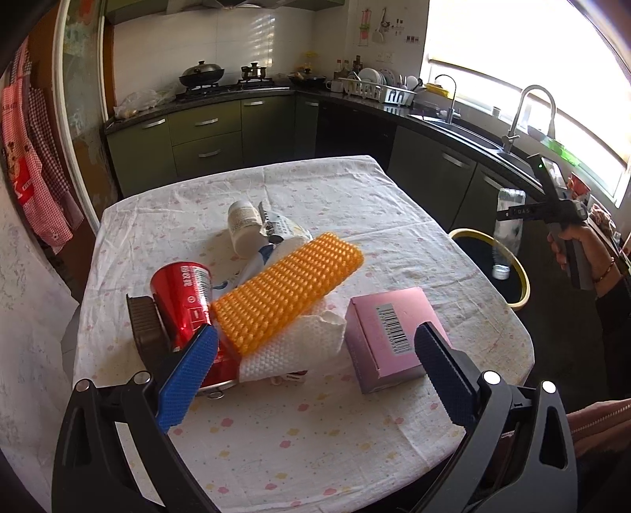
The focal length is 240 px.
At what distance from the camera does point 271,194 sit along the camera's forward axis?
42.5cm

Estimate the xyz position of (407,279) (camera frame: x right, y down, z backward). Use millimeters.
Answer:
(125, 26, -302)

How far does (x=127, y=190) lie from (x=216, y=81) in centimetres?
92.6

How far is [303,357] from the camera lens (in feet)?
0.566

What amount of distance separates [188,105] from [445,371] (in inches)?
61.80

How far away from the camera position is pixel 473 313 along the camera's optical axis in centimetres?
26.6

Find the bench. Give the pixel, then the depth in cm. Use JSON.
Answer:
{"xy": [316, 434], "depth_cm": 16.8}

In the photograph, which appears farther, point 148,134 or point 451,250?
point 148,134

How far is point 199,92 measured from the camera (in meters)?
1.209

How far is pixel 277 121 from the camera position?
143.5 cm

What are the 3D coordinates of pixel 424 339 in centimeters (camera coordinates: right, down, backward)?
(5.0, 3.6, -9.7)

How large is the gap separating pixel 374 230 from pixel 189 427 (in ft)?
1.168

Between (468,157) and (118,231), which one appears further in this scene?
(468,157)

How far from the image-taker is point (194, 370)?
8.2cm

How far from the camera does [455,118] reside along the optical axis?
103.2 cm

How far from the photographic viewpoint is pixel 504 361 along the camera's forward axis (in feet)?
0.698

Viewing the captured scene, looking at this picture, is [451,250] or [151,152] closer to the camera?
[451,250]

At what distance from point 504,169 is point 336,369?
0.821 metres
